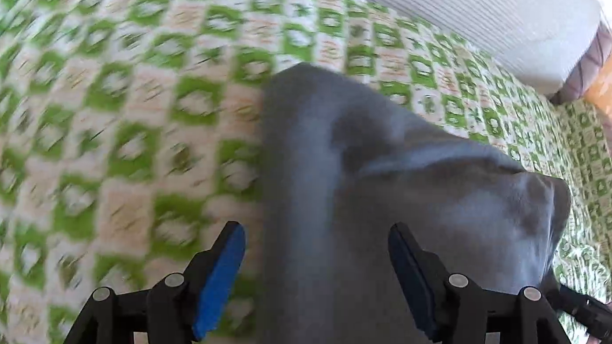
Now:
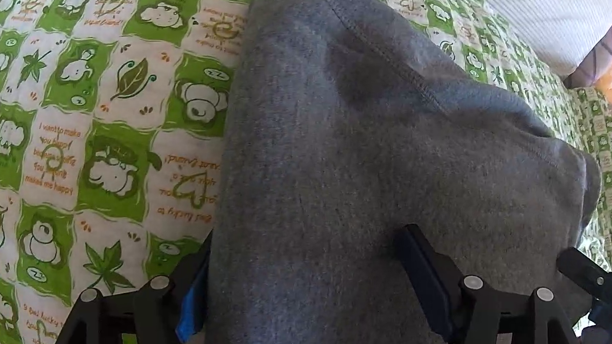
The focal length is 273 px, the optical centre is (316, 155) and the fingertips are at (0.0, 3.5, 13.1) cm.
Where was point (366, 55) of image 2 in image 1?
[357, 134]
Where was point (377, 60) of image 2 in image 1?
[366, 137]
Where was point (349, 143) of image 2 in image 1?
[345, 202]
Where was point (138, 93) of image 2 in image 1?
[188, 170]
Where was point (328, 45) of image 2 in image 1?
[327, 130]
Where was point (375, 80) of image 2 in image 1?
[364, 152]
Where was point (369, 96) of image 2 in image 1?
[361, 165]
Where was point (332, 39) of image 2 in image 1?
[330, 124]
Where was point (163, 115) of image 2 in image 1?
[209, 187]
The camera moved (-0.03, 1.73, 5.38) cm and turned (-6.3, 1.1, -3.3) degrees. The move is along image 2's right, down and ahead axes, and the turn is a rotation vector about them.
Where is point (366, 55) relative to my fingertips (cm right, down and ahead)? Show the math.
Same point in image 1: (357, 134)
Lens distortion: too large to triangulate
Estimated depth ≈ 12.6 cm
Right of the camera ≈ 2.5 cm
Down from the camera ≈ -4.9 cm
From the fingertips = (right, down, depth) - fingertips = (2.5, -4.9, 12.6) - (0.0, 3.5, 13.1) = (2.5, -8.4, -0.5) cm
Between the fingers? no
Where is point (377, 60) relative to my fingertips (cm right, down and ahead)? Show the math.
Same point in image 1: (366, 137)
Lens distortion: too large to triangulate
Estimated depth ≈ 12.6 cm
Right of the camera ≈ 3.0 cm
Down from the camera ≈ -4.6 cm
From the fingertips = (right, down, depth) - fingertips = (3.0, -4.6, 12.6) - (0.0, 3.5, 13.1) = (3.0, -8.1, -0.5) cm
Between the fingers? no
